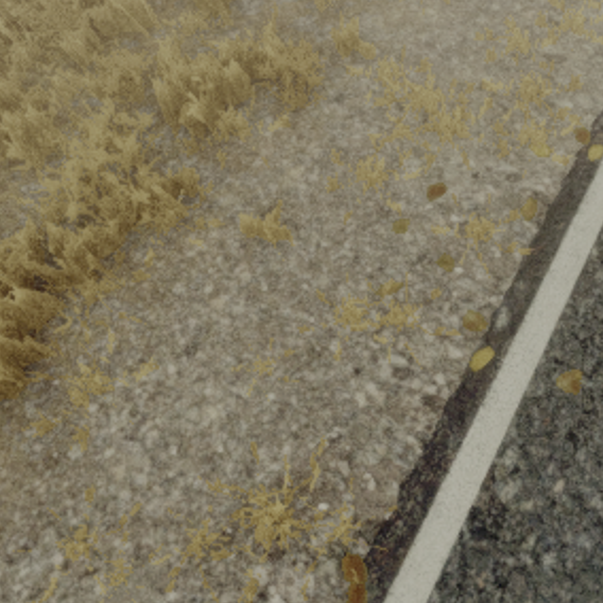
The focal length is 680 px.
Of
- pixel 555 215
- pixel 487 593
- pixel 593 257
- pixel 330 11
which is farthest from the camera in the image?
pixel 330 11

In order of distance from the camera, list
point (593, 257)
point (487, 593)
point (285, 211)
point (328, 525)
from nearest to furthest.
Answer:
point (487, 593) → point (328, 525) → point (593, 257) → point (285, 211)

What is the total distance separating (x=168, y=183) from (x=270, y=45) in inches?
47.1

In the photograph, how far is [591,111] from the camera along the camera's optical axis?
168 inches

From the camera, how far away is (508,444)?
3.31 meters

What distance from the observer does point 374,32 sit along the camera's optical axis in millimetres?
4900

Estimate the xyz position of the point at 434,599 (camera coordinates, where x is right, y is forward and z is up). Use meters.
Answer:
(0.61, 3.09, -1.30)

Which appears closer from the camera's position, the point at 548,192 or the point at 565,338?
the point at 565,338

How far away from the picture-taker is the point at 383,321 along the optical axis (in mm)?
3786

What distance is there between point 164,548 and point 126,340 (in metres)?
1.14

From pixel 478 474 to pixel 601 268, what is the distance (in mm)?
1356

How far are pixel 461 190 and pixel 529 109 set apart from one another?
0.83m

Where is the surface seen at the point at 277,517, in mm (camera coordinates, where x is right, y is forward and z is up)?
(-78, 3315, -970)

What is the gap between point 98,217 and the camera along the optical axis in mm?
4129

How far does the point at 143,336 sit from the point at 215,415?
0.65m

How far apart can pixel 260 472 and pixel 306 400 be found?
0.42 m

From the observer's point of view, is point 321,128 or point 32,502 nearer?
point 32,502

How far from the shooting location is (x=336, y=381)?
377 cm

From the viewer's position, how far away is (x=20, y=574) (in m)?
3.61

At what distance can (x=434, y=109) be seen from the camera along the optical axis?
14.6 feet

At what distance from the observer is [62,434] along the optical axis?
12.7 feet

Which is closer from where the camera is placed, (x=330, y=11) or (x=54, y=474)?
(x=54, y=474)

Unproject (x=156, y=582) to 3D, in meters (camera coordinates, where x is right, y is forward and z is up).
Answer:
(-0.63, 3.49, -1.28)
